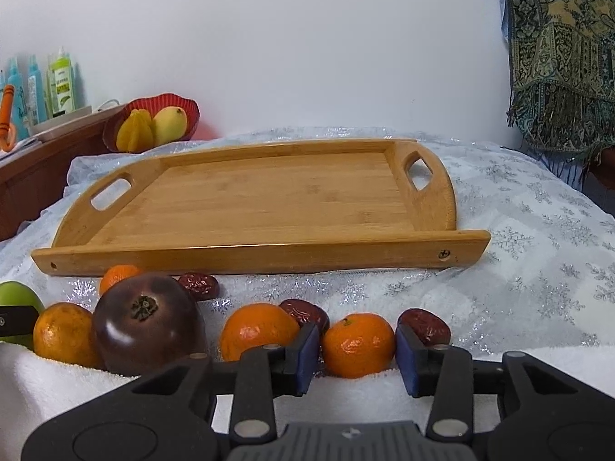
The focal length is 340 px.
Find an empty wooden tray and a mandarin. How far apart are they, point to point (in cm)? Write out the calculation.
Empty wooden tray: at (266, 200), depth ≈ 30.7 cm
Mandarin: at (358, 346), depth ≈ 14.5 cm
Offset in the image plane ≈ 12.1 cm
Depth offset = 30.7 - 14.5 = 16.2 cm
Straight-line distance = sqrt(offset in the image plane^2 + depth offset^2) = sqrt(12.1^2 + 16.2^2) = 20.2 cm
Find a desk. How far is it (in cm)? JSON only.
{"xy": [562, 251], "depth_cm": 25.1}
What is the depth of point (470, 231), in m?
0.215
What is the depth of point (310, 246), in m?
0.209
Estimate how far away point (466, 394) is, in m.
0.069
